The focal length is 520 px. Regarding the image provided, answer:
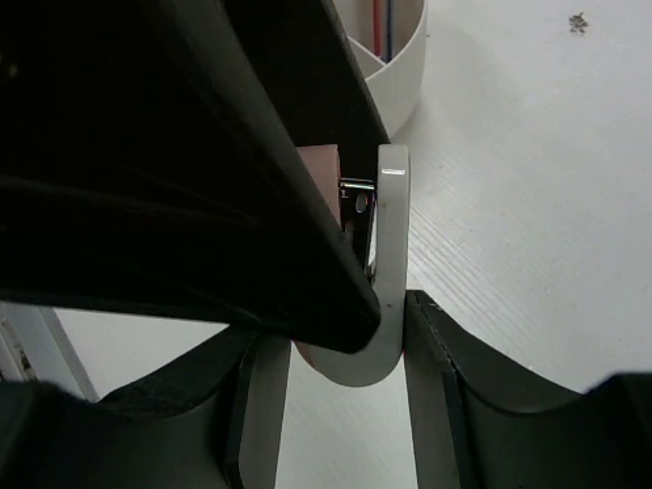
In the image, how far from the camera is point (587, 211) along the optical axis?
0.328m

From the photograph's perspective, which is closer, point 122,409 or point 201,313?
point 122,409

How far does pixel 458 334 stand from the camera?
10.4 centimetres

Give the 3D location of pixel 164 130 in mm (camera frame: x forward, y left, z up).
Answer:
(75, 23, 17)

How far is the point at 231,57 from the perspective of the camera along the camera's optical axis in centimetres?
7.6

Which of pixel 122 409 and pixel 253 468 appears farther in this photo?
pixel 253 468

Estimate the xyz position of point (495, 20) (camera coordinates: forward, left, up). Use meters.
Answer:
(0.400, -0.135, 0.179)

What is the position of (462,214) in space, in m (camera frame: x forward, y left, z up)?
(0.340, -0.091, 0.020)

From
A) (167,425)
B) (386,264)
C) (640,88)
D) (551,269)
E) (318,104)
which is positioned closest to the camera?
(167,425)

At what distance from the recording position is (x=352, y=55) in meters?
0.152

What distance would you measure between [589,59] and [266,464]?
1.267 ft

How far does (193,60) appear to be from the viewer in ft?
0.224

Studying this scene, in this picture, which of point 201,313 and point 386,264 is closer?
point 201,313

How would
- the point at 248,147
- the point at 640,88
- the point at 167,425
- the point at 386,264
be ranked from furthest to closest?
1. the point at 640,88
2. the point at 386,264
3. the point at 248,147
4. the point at 167,425

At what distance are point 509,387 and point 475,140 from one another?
12.18 inches

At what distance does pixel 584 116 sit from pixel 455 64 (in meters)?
0.101

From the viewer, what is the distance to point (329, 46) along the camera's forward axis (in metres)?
0.149

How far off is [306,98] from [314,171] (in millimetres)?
32

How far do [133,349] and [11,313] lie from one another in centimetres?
10.1

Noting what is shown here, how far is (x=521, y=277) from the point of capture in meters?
0.318

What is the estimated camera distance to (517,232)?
32.9 centimetres

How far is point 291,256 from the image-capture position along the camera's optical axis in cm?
9.3

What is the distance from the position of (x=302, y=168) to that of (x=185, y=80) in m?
0.026
